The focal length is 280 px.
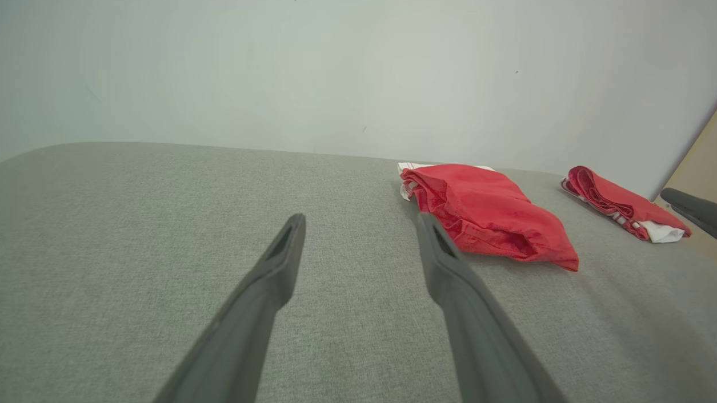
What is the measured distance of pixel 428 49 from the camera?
2.078 feet

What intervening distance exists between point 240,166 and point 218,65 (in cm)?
33.6

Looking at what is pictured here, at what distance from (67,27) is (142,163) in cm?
41.7

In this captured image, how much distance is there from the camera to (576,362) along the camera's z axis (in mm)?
213

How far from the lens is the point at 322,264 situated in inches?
9.42

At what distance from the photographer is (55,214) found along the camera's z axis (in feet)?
0.787

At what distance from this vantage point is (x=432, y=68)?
25.82 inches

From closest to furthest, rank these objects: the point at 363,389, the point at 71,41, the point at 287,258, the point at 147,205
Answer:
the point at 287,258
the point at 363,389
the point at 147,205
the point at 71,41

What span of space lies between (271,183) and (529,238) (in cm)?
28.4

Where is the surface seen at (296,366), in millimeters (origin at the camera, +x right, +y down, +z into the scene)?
(-39, 103, 174)

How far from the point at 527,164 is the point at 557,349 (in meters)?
0.769

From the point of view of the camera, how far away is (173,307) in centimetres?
18.7

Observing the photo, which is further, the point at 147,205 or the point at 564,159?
the point at 564,159

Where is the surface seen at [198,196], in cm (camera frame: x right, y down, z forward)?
(-17.1, -0.6, 29.4)

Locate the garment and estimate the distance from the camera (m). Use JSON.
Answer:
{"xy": [489, 213], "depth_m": 0.276}

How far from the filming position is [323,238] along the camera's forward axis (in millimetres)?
266

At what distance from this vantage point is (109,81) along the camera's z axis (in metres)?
0.538

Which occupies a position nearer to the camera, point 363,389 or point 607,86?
point 363,389
